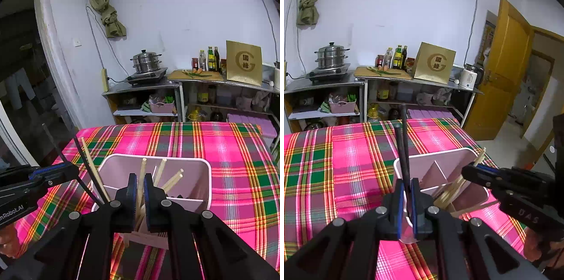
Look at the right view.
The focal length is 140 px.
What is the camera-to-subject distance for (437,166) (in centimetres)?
22.3

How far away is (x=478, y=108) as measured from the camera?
1495 millimetres

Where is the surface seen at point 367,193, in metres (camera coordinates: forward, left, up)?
(0.267, 0.120, -0.115)

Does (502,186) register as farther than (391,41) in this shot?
No

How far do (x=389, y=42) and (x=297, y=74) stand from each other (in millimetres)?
968

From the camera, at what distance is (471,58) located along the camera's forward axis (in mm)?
1483

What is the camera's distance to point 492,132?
197.0cm

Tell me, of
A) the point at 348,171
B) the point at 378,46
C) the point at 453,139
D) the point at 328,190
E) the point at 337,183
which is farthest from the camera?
the point at 378,46

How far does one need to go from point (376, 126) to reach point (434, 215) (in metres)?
0.437

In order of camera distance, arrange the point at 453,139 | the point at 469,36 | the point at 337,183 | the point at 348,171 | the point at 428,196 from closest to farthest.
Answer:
the point at 428,196, the point at 337,183, the point at 348,171, the point at 453,139, the point at 469,36

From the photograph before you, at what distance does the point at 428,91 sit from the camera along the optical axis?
1520 millimetres

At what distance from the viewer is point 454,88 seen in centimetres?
114.8

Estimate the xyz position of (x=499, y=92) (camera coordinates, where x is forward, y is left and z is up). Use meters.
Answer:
(1.478, -0.942, 0.593)

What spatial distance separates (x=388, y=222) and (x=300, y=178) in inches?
12.72

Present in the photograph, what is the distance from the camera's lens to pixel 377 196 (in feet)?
0.887

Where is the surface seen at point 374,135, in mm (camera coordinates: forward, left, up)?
(421, 155, 13)

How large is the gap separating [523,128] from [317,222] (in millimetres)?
4000

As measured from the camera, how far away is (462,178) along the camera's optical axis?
0.634 ft

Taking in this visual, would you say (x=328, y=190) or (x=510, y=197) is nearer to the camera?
(x=510, y=197)

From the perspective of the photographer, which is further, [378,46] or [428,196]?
[378,46]

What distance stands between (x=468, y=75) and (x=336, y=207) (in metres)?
1.322

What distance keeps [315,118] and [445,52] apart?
4.290ft

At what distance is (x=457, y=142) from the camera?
0.502 metres
